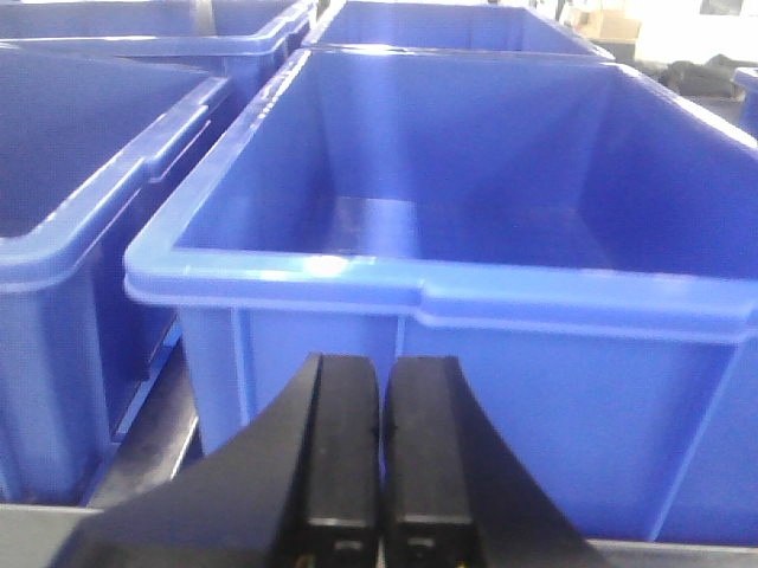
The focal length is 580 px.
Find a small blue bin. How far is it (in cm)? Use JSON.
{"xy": [400, 24], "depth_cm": 100.2}
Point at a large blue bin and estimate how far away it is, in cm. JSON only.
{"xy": [254, 36], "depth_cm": 53.3}
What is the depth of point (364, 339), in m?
0.240
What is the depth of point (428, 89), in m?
0.623
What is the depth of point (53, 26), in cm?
82.6
